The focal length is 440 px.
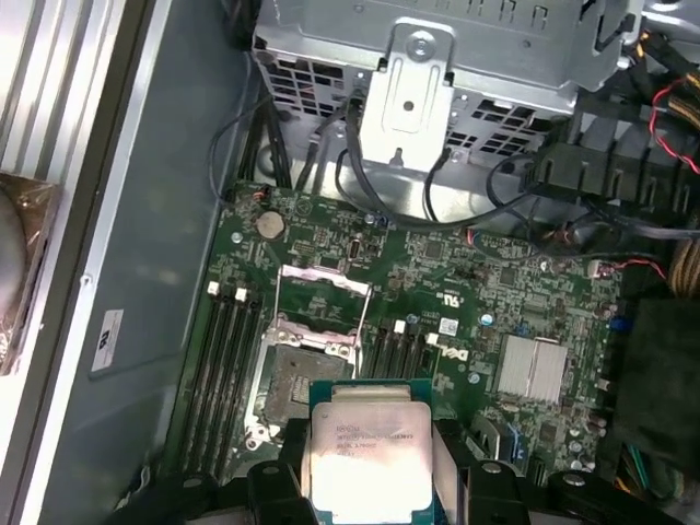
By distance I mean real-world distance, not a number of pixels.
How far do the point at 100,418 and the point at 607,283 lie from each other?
0.34 m

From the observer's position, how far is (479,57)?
0.25m

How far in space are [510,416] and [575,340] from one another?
0.07 meters

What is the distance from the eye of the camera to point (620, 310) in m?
0.31

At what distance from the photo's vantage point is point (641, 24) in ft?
0.69

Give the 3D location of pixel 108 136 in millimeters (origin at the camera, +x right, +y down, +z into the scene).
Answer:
(-99, -55, 179)

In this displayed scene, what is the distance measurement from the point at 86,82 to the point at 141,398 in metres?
0.27

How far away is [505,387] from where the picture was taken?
0.31 metres

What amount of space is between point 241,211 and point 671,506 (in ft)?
1.12

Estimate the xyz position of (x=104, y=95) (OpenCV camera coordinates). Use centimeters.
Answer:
(-10.2, -7.2, 18.0)

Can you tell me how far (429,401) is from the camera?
0.527 feet

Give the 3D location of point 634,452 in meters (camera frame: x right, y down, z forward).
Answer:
(0.190, 0.122, 0.284)

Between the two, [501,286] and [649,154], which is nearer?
[649,154]

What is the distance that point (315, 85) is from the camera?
288 mm

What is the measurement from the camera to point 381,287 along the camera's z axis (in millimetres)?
324

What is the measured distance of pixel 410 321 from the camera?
318 millimetres

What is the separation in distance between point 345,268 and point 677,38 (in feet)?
0.78

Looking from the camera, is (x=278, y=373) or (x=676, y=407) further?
(x=278, y=373)

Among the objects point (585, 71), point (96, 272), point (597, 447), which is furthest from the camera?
point (597, 447)

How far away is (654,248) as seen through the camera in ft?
0.97

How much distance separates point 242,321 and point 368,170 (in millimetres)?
151

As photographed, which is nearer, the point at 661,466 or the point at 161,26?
the point at 161,26

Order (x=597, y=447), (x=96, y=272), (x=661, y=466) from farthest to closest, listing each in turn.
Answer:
(x=597, y=447)
(x=661, y=466)
(x=96, y=272)
